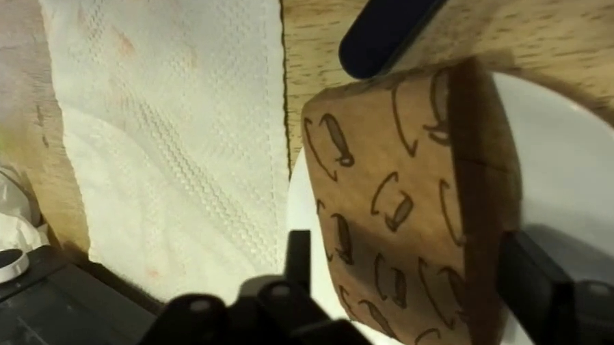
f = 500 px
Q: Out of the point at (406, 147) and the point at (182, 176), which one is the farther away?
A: the point at (182, 176)
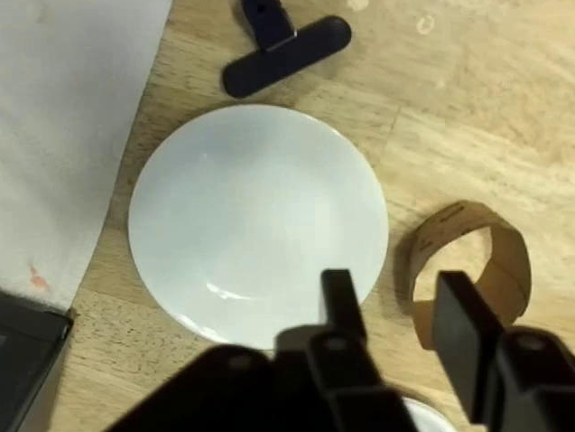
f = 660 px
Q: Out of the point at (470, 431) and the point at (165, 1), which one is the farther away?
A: the point at (470, 431)
